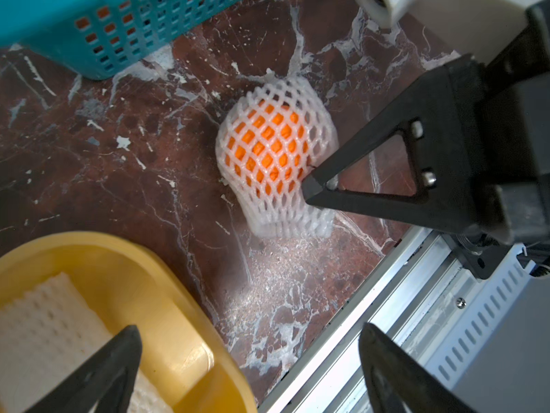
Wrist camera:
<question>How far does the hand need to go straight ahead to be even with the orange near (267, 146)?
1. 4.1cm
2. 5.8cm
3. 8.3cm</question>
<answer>3</answer>
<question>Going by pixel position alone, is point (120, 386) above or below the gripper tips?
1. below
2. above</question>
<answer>1</answer>
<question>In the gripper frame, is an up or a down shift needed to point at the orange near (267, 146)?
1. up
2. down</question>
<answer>1</answer>
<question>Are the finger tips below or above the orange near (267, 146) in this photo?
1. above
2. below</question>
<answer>2</answer>
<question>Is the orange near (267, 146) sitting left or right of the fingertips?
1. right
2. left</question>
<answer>1</answer>
